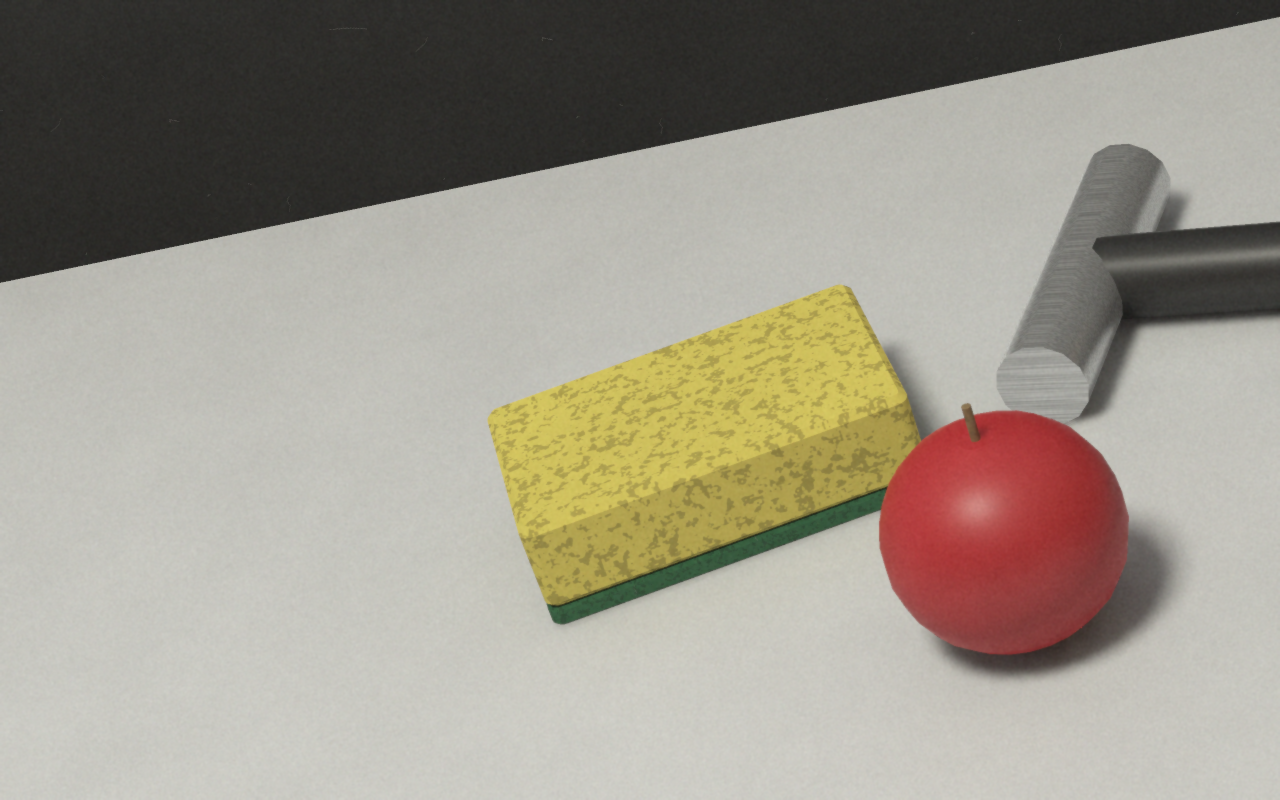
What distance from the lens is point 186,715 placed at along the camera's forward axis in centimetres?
91.0

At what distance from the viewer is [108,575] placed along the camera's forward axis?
99.0cm

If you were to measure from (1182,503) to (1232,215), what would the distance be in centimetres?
14.8

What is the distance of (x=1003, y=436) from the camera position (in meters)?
0.80

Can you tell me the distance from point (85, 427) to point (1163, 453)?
38.9 cm

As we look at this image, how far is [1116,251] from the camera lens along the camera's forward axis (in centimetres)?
92.1

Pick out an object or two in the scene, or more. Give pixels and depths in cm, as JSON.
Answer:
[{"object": "hammer", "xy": [1125, 280], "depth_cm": 91.8}]

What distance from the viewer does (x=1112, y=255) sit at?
921 millimetres

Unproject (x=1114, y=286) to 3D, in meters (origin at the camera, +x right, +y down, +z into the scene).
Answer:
(0.137, -0.033, 0.918)

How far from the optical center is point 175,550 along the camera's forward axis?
99.0cm

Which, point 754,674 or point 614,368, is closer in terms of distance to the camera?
point 754,674

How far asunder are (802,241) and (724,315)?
0.144 ft

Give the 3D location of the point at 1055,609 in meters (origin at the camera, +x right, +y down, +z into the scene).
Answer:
(0.103, 0.052, 0.789)

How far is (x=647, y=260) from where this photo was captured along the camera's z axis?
105.6 centimetres

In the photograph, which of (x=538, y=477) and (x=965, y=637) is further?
(x=538, y=477)

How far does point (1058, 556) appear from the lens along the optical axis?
30.84 inches

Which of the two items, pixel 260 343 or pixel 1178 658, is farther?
pixel 260 343

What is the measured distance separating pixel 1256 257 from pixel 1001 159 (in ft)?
0.51
